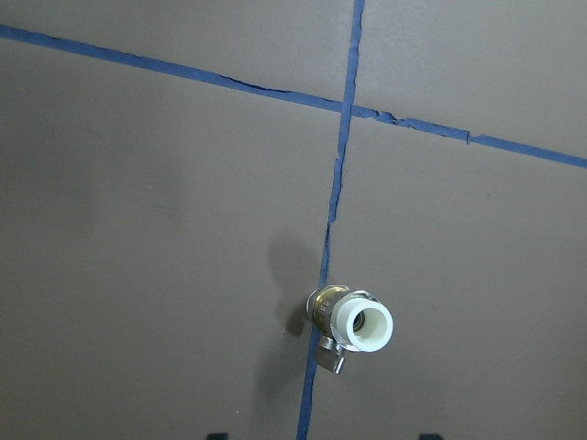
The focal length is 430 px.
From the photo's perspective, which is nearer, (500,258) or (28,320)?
(28,320)

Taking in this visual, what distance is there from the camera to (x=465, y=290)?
1.310ft

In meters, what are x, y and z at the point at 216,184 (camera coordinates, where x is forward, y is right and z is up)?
(0.353, -0.064, 0.031)

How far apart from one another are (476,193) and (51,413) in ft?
1.32

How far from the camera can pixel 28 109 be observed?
1.066 ft

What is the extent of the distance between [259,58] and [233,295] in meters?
0.20

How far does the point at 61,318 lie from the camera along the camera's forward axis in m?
0.32

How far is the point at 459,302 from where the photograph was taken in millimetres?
397

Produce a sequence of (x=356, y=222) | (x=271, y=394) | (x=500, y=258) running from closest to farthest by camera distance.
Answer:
(x=271, y=394)
(x=356, y=222)
(x=500, y=258)

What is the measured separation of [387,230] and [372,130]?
0.09 m

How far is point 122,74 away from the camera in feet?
1.12

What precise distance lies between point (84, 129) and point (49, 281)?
12.0 centimetres

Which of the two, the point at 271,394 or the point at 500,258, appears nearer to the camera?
the point at 271,394

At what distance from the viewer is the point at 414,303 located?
1.269 feet

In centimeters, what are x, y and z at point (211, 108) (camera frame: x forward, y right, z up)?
(35.6, -6.9, 9.5)

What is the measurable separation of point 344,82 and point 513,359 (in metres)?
0.31

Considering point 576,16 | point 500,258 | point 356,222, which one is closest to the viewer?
point 356,222

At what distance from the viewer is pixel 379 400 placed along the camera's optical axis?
373 millimetres

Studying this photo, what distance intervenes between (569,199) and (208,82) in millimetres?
371

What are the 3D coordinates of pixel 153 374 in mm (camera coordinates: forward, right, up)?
(333, -109, -119)

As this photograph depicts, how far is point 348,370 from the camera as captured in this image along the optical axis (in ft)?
1.21

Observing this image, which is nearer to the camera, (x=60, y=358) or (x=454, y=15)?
(x=60, y=358)

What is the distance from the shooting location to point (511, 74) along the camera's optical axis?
426mm
